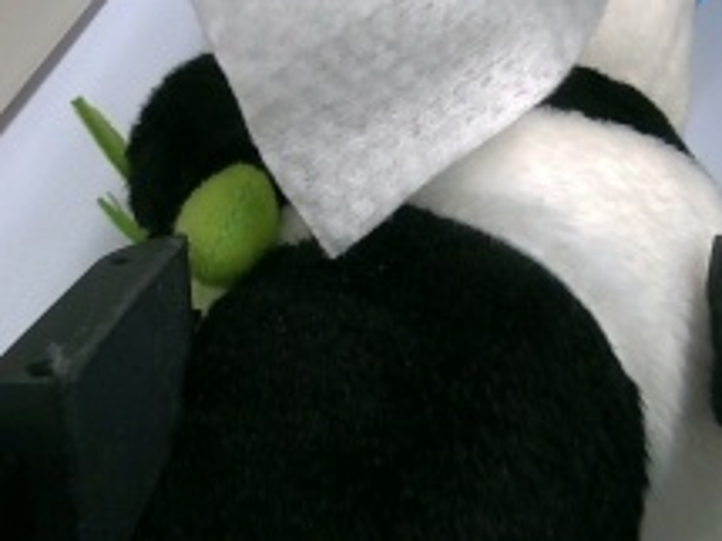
Is the camera closer to the spot at 169,58 than to the spot at 461,451? Return a boolean. false
Let me know the depth of the spot at 643,213. about 4.7 in
What is the depth value of the spot at 414,213? about 4.8 in
Let me know the depth of the spot at 438,75. about 4.5 in
